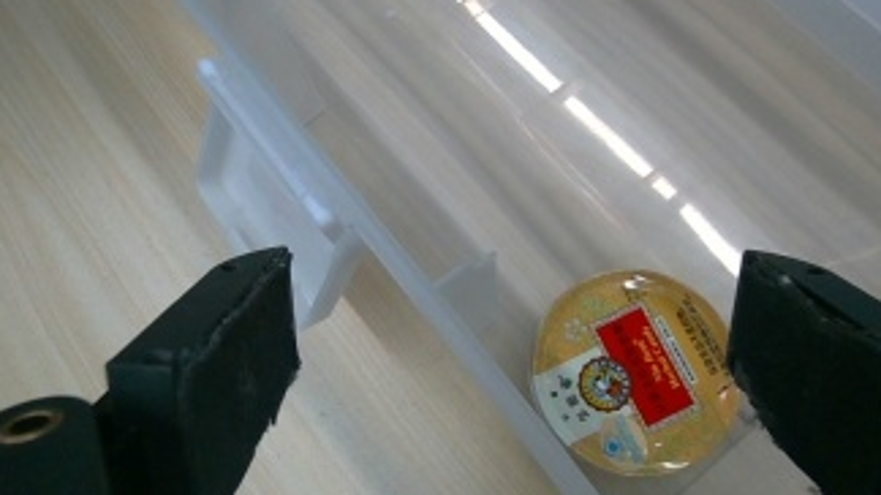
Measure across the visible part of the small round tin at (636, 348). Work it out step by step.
True size ≈ 6.8 cm
Edges: (636, 270), (636, 474)
Size in the image = 474 − 270 = 204 px
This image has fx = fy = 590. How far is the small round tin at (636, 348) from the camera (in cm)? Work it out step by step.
Depth = focal length × true size ÷ size in the image = 590 × 6.8 ÷ 204 = 19.7 cm
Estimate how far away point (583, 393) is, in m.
0.198
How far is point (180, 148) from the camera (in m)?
0.266
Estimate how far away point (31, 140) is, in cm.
27.3
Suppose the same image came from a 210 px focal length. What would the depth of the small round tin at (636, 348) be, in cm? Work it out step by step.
Depth = focal length × true size ÷ size in the image = 210 × 6.8 ÷ 204 = 7.0 cm
